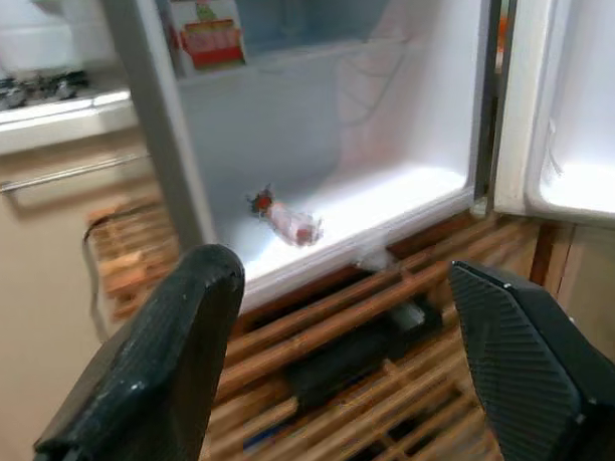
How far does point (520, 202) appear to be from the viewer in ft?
1.581

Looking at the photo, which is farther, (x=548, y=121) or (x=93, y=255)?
(x=93, y=255)

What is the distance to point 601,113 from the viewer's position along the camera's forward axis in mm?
426

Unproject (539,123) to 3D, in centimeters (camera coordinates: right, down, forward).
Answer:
(23.5, -10.9, 40.8)

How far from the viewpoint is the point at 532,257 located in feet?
2.080

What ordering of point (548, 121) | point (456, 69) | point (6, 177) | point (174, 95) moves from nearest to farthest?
point (174, 95) → point (548, 121) → point (456, 69) → point (6, 177)

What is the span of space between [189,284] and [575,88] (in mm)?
491

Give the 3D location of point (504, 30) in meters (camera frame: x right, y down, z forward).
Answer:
(0.221, -0.224, 0.451)

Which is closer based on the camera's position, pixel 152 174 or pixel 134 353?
pixel 134 353

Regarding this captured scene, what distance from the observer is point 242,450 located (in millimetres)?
501

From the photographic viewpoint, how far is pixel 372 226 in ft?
1.606

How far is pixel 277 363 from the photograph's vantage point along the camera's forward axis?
0.385 metres

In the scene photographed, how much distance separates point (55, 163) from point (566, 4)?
699 millimetres

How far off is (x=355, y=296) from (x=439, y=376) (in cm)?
24.1

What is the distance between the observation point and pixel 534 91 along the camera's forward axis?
1.347ft

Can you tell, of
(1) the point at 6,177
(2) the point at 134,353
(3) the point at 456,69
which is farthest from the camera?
(1) the point at 6,177

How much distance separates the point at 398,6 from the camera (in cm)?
53.7

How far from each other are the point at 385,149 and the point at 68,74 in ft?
2.134

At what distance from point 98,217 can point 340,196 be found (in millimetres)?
412

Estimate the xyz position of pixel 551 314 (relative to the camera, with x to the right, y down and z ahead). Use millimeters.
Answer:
(42, 15, 70)

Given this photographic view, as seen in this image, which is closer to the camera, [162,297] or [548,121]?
[162,297]

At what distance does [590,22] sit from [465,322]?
17.63 inches

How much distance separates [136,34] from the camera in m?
0.280
